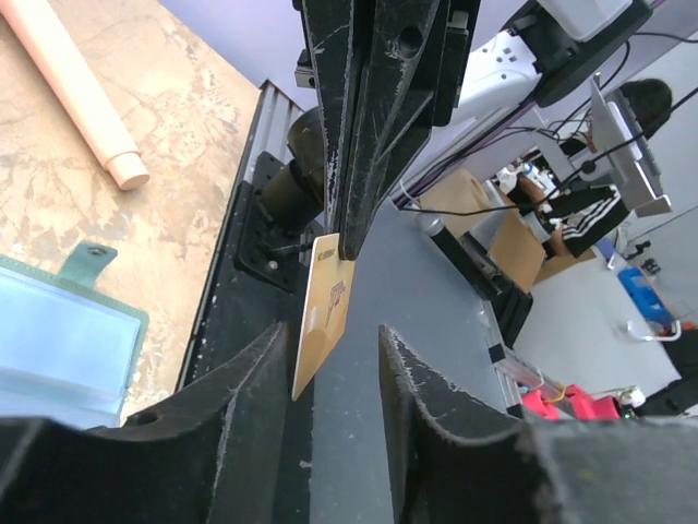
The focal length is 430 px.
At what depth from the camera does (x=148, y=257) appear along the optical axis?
334mm

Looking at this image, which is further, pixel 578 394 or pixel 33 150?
pixel 578 394

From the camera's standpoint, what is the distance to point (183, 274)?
0.35 meters

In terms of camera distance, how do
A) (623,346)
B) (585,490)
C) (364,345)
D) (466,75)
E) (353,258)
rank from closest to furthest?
(585,490) < (353,258) < (466,75) < (364,345) < (623,346)

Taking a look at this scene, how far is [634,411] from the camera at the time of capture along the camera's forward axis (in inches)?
32.63

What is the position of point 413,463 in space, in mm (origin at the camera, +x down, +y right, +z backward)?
(33, 10, -70)

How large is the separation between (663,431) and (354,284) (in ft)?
1.65

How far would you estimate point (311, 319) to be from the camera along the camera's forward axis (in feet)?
0.46

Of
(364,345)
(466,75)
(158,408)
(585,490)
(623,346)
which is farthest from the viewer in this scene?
(623,346)

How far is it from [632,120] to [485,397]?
0.42 metres

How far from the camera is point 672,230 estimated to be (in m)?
2.62

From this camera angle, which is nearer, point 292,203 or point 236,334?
point 236,334

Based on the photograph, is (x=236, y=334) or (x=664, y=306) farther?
(x=664, y=306)

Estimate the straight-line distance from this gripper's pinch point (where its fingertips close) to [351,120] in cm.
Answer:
7.7

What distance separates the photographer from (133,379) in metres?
0.28

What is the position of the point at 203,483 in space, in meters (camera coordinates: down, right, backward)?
(0.032, -0.022, -0.062)

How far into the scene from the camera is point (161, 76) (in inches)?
18.74

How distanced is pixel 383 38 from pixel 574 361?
2.77 metres

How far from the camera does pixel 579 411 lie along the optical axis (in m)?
0.84

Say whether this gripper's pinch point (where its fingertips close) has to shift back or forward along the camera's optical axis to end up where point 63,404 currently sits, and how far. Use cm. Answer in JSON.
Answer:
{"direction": "forward", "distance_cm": 7.8}

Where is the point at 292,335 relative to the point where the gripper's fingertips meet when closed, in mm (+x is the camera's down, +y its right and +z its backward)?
(41, -51, -250)

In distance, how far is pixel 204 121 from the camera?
1.614 feet

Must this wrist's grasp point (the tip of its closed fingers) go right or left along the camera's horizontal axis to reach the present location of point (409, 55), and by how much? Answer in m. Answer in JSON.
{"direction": "right", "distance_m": 0.026}

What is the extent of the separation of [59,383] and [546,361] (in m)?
2.78

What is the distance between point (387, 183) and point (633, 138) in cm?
47.0

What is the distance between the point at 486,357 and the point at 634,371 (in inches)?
81.33

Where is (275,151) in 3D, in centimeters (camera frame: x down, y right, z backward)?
(-15.5, -10.9, -57.4)
